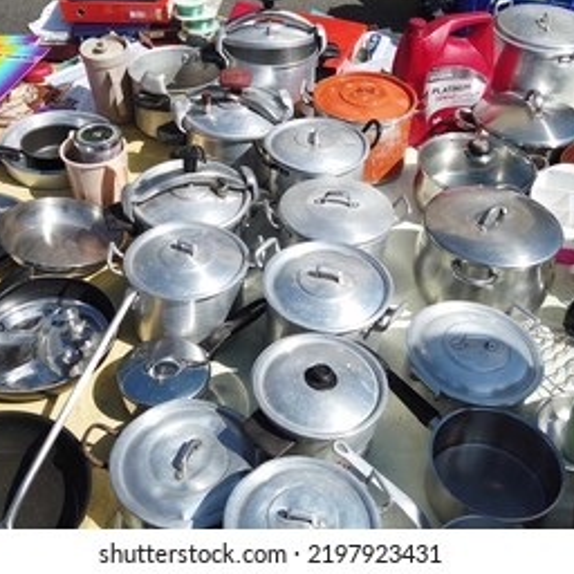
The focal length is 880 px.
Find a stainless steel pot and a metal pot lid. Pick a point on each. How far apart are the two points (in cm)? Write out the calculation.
Stainless steel pot: at (180, 465), depth ≈ 115.0 cm
Metal pot lid: at (301, 498), depth ≈ 112.7 cm
Difference across the image ≈ 16.1 cm
Depth difference = 115.0 - 112.7 = 2.3 cm
Distance = √(difference across the image² + depth difference²) = √(16.1² + 2.3²) = 16.3 cm
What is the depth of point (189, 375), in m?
1.316
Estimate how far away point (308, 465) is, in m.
1.158
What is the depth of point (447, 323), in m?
1.373
